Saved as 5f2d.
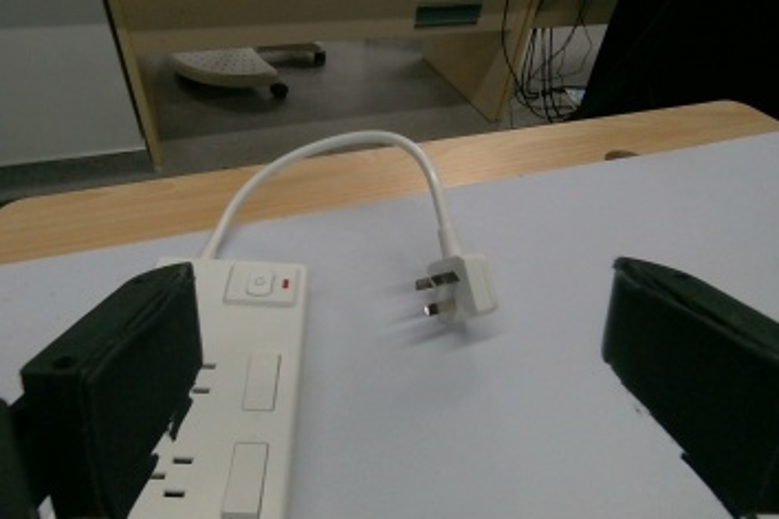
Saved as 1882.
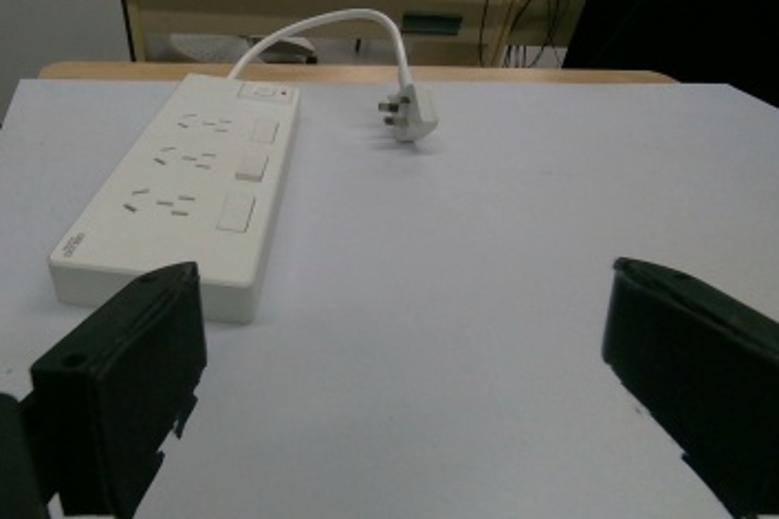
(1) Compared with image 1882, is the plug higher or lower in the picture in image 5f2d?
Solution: lower
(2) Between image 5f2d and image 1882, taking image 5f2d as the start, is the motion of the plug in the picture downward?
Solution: no
